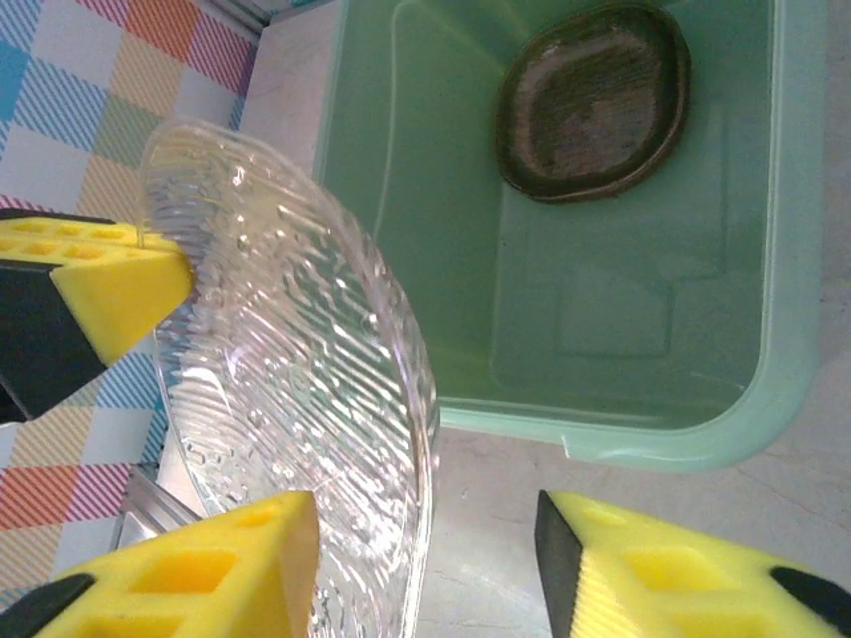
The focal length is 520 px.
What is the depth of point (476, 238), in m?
0.428
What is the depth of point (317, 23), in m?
0.703
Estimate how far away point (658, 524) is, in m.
0.075
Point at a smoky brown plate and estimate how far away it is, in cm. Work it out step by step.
Location: (595, 100)
Edges: (497, 102), (686, 102)
Size in the image = 686 - 497 = 189 px
True size ≈ 14.7 cm
Distance = focal length · true size / size in the image = 520 · 14.7 / 189 = 40.4 cm
